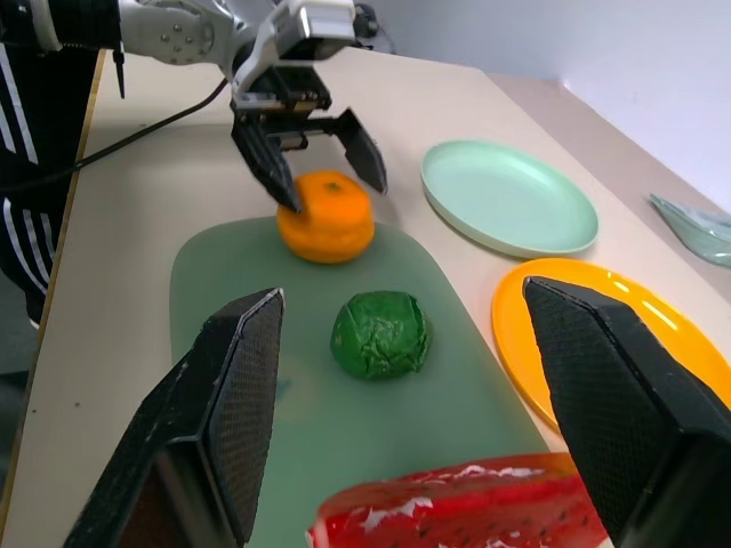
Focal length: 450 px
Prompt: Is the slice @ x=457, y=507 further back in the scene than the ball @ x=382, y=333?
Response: no

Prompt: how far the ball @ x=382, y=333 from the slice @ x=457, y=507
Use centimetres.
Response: 11.1 centimetres

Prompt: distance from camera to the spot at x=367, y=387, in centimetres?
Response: 29.1 centimetres

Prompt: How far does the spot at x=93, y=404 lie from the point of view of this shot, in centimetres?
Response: 24.5 centimetres

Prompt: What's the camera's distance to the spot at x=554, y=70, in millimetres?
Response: 810 millimetres

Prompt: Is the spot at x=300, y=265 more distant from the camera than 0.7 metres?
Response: no

